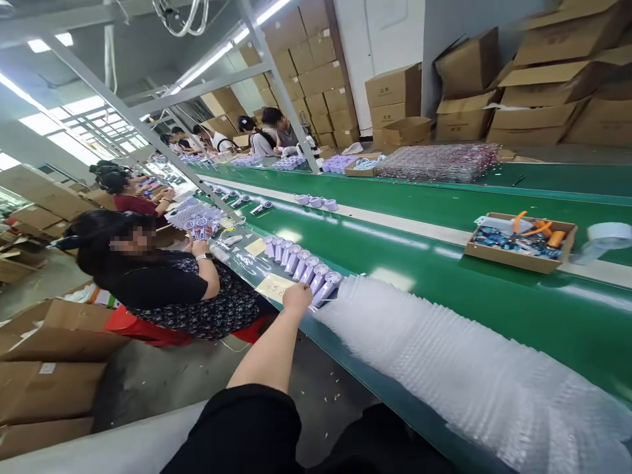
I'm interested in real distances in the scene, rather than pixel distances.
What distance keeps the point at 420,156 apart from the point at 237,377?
1.347 meters

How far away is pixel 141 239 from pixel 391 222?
109.2cm

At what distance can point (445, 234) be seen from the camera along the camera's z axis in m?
0.763

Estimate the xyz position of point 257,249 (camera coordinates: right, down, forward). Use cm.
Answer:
(-29.8, 8.2, 102.9)

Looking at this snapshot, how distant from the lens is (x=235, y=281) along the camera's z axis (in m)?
1.027

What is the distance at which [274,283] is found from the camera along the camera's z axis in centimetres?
78.8

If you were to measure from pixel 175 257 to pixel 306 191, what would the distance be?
1260 millimetres

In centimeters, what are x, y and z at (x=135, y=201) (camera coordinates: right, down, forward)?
(-168.1, -43.2, 183.6)

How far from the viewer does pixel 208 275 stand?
34.27 inches

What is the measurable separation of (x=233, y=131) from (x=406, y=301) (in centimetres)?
406.3

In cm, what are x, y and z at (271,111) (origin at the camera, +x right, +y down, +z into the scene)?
(-40.1, -147.4, 181.1)

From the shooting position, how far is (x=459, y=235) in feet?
2.393

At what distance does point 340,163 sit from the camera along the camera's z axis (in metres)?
1.425

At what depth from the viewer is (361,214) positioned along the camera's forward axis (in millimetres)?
1005

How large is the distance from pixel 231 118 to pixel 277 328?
13.461ft

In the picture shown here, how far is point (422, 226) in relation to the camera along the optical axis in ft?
2.714

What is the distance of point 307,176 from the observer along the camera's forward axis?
173.8cm

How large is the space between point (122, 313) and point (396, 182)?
2221 millimetres
